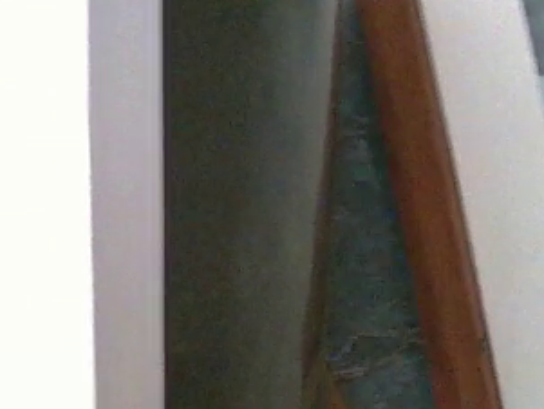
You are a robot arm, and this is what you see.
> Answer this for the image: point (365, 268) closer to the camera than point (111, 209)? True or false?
False.
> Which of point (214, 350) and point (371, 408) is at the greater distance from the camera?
Point (371, 408).
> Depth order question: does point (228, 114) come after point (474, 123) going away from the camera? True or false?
False.
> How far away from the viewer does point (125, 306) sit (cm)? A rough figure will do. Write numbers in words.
Eight centimetres.
